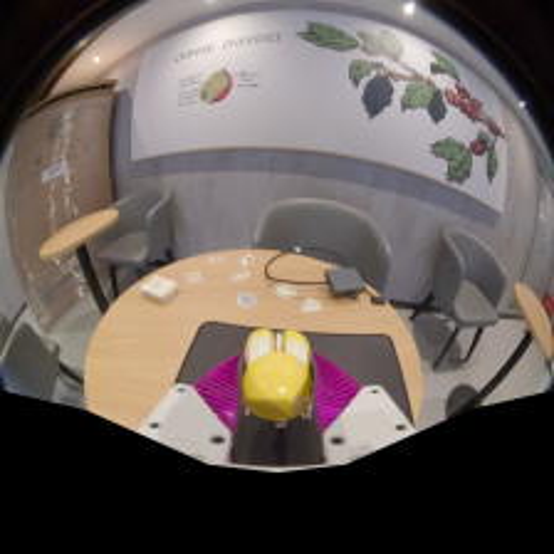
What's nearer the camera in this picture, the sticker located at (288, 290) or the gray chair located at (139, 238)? Should be the sticker.
